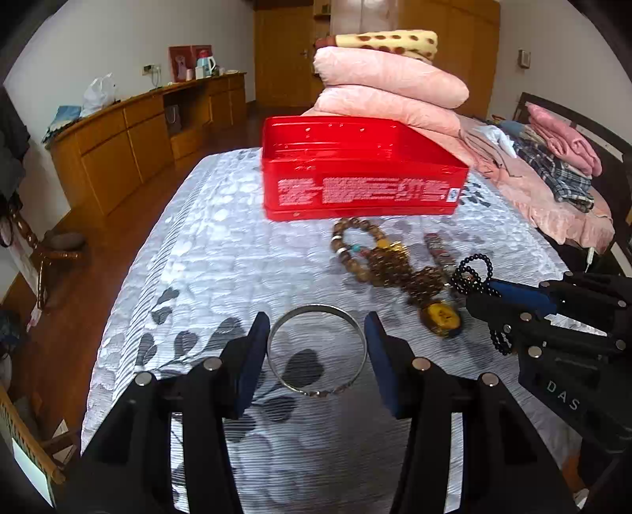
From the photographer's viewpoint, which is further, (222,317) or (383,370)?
(222,317)

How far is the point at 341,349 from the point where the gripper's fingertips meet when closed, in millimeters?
37

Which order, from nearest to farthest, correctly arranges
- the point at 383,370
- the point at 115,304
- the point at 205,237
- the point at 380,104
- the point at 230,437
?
1. the point at 383,370
2. the point at 230,437
3. the point at 115,304
4. the point at 205,237
5. the point at 380,104

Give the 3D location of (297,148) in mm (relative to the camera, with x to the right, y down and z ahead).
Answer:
(-37, -201, 404)

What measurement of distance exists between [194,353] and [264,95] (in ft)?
13.97

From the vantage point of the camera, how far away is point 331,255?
218 millimetres

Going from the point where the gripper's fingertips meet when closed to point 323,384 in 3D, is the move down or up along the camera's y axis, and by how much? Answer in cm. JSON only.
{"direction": "down", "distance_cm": 4.2}

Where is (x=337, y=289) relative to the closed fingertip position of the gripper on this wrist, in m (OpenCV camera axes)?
(0.015, -0.012, 0.059)

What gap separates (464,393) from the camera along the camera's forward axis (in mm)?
62

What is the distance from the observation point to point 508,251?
0.23 meters

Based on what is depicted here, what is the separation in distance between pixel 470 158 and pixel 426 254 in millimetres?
749

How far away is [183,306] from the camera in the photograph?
16.9 centimetres

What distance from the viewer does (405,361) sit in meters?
0.08

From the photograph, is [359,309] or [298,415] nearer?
[298,415]

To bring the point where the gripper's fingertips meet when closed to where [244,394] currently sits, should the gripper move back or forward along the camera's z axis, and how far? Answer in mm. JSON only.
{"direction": "back", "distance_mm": 59}

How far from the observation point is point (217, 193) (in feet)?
0.97

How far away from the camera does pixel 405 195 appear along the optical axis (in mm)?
250

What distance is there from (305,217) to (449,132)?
951mm

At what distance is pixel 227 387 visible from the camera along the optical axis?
0.224 feet

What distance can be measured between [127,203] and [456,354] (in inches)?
65.79

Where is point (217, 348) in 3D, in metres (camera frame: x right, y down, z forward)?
(-0.068, 0.060, 0.148)

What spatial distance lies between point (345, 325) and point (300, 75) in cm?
400.9

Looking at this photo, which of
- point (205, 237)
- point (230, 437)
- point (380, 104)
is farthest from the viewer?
point (380, 104)

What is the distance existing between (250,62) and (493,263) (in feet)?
13.90

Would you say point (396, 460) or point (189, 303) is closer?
point (396, 460)

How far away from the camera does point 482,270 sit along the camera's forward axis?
210 mm

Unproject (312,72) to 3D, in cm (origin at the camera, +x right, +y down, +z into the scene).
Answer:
(-8.5, -283.3, 287.2)
